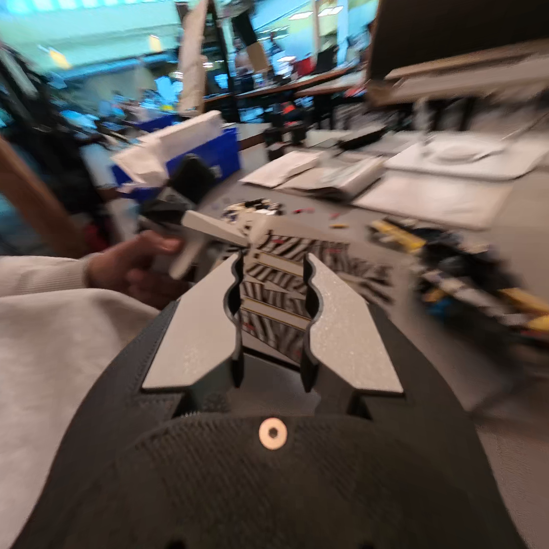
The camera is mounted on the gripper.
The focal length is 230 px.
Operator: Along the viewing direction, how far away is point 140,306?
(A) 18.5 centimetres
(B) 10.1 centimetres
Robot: A
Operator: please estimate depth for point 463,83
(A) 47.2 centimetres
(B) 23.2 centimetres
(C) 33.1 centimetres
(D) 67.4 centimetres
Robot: C
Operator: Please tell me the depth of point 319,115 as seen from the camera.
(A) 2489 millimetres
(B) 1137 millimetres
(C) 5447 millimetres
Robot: A
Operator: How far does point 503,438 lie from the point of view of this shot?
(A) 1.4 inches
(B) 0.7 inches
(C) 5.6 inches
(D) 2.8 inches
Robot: C
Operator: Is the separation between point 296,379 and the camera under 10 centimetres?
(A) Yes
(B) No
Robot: B
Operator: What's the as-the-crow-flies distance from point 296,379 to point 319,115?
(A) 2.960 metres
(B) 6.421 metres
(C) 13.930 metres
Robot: A
